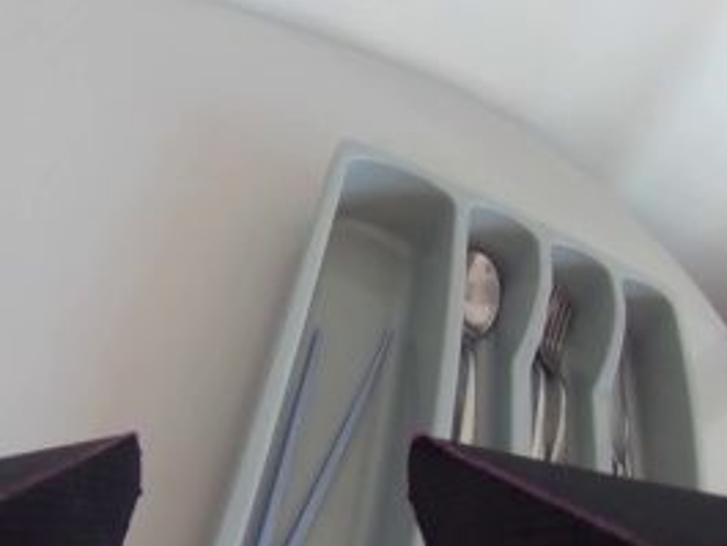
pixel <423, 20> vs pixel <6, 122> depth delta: 22.9 centimetres.
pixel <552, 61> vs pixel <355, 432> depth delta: 29.3 centimetres.
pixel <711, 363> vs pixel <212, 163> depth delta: 9.2 centimetres.
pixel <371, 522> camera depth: 29.5 centimetres.
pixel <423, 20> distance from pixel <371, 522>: 49.7 centimetres.
